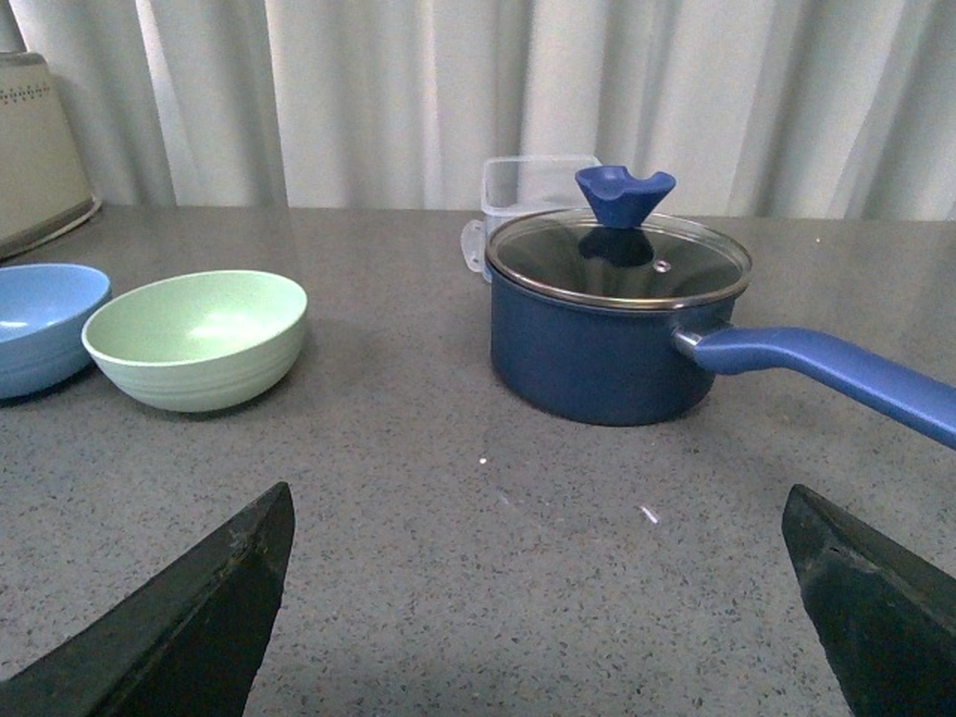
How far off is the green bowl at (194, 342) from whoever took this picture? 0.434 m.
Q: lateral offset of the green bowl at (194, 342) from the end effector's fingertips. From here, 0.217 m left.
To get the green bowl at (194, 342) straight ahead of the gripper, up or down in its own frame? It's down in the gripper's frame.
